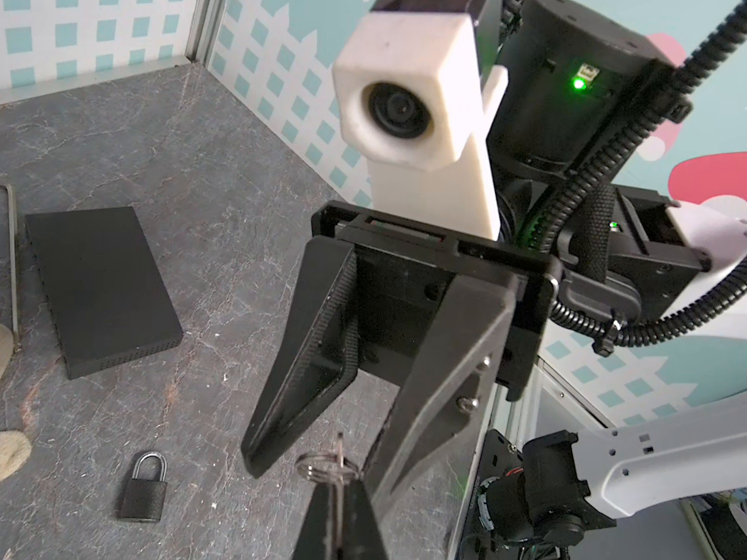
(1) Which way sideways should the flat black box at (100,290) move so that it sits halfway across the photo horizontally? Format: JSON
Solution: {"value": "right"}
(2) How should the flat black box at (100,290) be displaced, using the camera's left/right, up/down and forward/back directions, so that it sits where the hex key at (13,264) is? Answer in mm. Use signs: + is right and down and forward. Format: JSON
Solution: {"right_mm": -79, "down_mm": -23, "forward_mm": -6}
